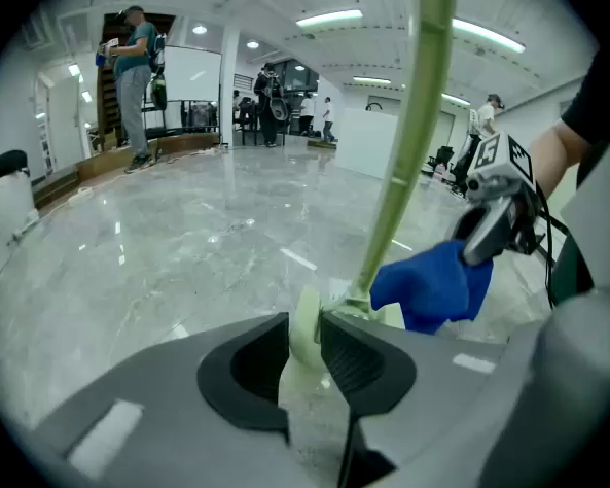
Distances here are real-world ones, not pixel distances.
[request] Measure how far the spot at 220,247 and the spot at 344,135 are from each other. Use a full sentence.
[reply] Between the spot at 220,247 and the spot at 344,135, the distance is 57.3 inches.
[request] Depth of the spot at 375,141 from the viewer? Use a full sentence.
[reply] The image puts the spot at 375,141 at a depth of 43.9 inches.
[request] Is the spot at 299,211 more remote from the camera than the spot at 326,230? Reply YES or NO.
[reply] YES
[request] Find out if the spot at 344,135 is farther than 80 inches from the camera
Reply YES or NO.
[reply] NO
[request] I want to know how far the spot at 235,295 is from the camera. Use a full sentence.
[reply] The camera is separated from the spot at 235,295 by 9.3 inches.
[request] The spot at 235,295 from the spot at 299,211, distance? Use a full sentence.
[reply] Between the spot at 235,295 and the spot at 299,211, the distance is 13.7 inches.
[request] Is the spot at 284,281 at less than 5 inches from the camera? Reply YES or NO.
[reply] NO
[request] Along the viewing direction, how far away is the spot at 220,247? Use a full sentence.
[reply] From the viewpoint of this photo, the spot at 220,247 is 12.6 inches away.
